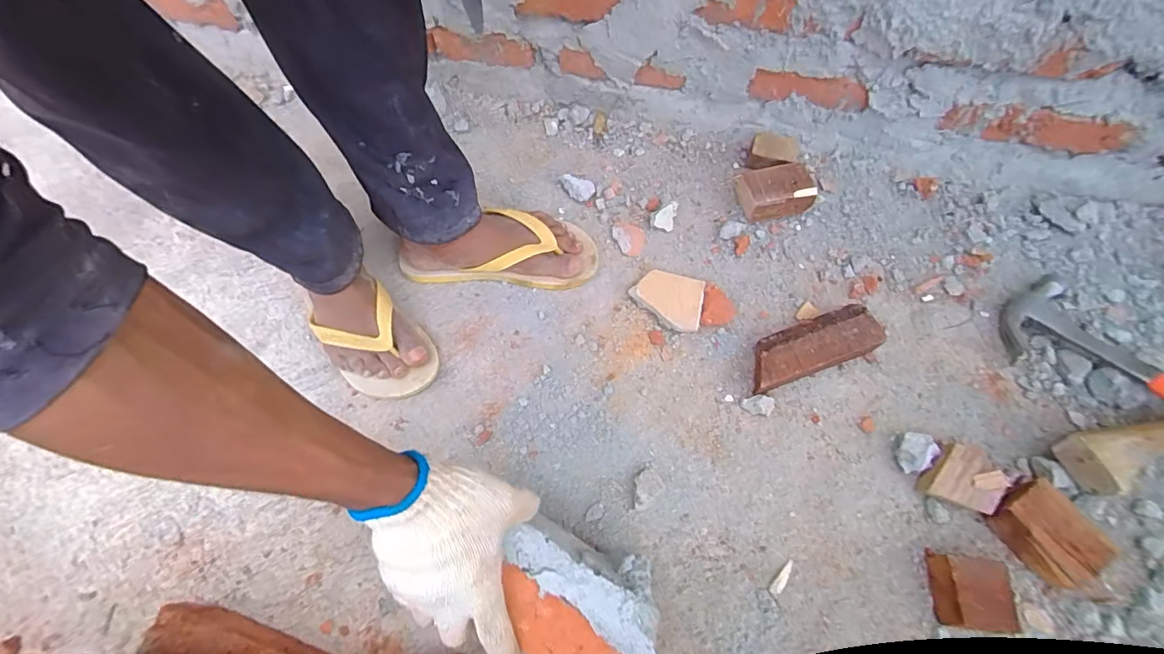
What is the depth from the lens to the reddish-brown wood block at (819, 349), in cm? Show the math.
Opposite edges: (753, 376), (883, 327)
Physical span across the line of sight ≈ 15.3 cm
Span in the image = sqrt((883 - 753)^2 + (376 - 327)^2) = 139 px
Focal length ≈ 500 px
Distance from the camera = focal length * physical span / span in the image = 500 * 15.3 / 139 = 55.0 cm
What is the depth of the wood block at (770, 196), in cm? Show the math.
Opposite edges: (736, 197), (816, 185)
Physical span across the line of sight ≈ 10.5 cm
Span in the image = sqrt((816 - 736)^2 + (197 - 185)^2) = 81 px
Distance from the camera = focal length * physical span / span in the image = 500 * 10.5 / 81 = 64.8 cm
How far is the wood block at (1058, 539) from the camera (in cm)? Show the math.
Opposite edges: (1008, 492), (1097, 578)
Physical span across the line of sight ≈ 11.1 cm
Span in the image = sqrt((1097 - 1008)^2 + (578 - 492)^2) = 124 px
Distance from the camera = focal length * physical span / span in the image = 500 * 11.1 / 124 = 44.8 cm
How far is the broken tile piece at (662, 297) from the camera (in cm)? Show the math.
Opposite edges: (628, 291), (702, 309)
Physical span across the line of sight ≈ 9.2 cm
Span in the image = sqrt((702 - 628)^2 + (309 - 291)^2) = 76 px
Distance from the camera = focal length * physical span / span in the image = 500 * 9.2 / 76 = 60.5 cm
